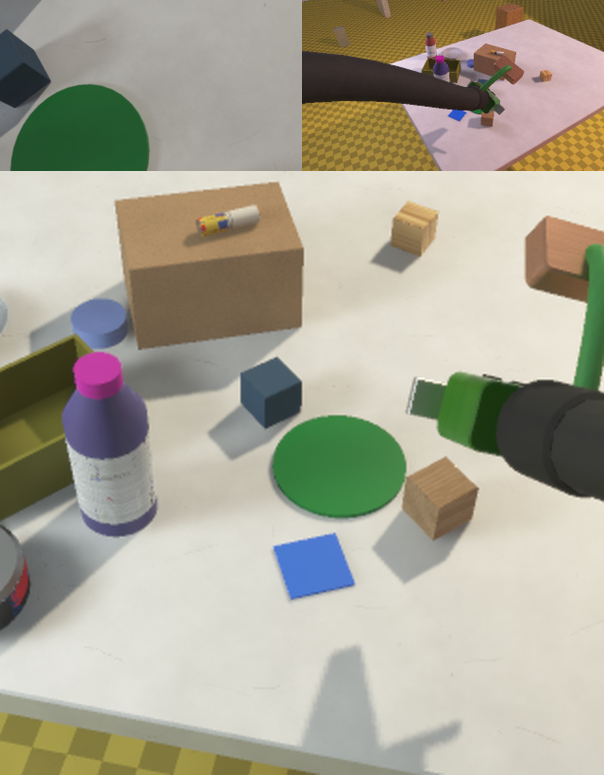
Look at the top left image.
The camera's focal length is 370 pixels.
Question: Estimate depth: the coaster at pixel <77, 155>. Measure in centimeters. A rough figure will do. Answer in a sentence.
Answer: The camera's distance to the coaster at pixel <77, 155> comes out to 24 centimetres.

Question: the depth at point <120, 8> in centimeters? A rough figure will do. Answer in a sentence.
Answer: As far as I can tell, point <120, 8> is 28 centimetres from the camera.

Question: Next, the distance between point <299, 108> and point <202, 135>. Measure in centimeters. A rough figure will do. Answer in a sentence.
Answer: Point <299, 108> and point <202, 135> sit about 6 centimetres from each other.

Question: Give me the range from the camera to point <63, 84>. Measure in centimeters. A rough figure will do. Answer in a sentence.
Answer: The z-distance from the camera to point <63, 84> is 27 centimetres.

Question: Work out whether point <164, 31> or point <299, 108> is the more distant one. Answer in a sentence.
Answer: As for point <164, 31> and point <299, 108>, the farther away is point <164, 31>.

